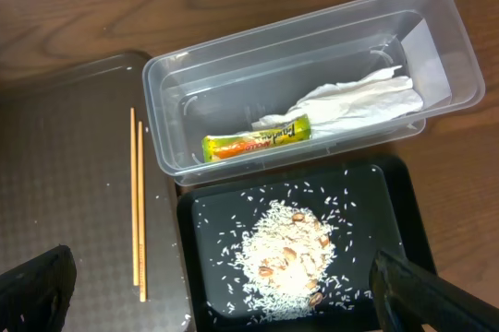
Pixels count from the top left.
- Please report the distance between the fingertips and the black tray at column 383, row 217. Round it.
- The gap is 33 cm.
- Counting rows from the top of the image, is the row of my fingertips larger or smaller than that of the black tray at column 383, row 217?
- The row number is larger for the fingertips.
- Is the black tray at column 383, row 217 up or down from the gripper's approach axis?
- You'd move down.
